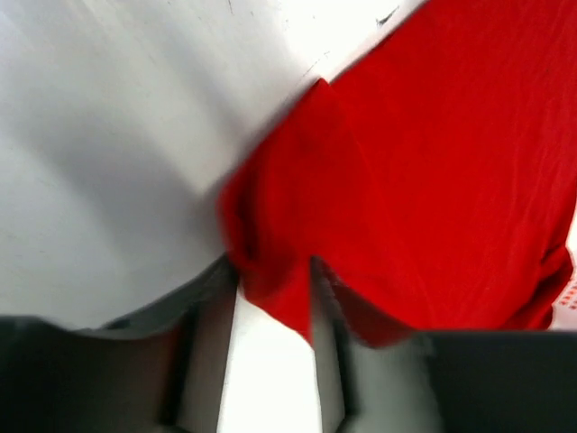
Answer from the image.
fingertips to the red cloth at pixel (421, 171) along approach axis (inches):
3.3
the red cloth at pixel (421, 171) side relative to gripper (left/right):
right
